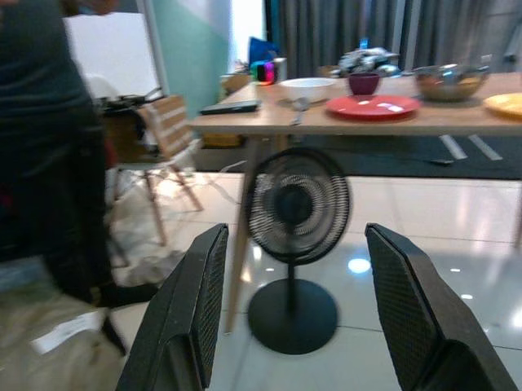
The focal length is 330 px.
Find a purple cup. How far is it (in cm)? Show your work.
Position in the image: (364, 84)
Edges: (347, 83), (378, 83)
Apparent size = 378 - 347 = 31 px
Real size: about 7.5 cm
Distance = focal length * real size / apparent size = 330 * 7.5 / 31 = 79.8 cm
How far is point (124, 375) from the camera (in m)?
0.06
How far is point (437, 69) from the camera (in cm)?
81.5
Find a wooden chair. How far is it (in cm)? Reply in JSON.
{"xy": [167, 129], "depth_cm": 136.5}
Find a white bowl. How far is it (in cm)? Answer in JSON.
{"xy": [308, 89], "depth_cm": 83.4}
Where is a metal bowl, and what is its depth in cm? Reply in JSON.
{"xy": [445, 82], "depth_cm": 77.7}
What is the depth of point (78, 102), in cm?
83.8
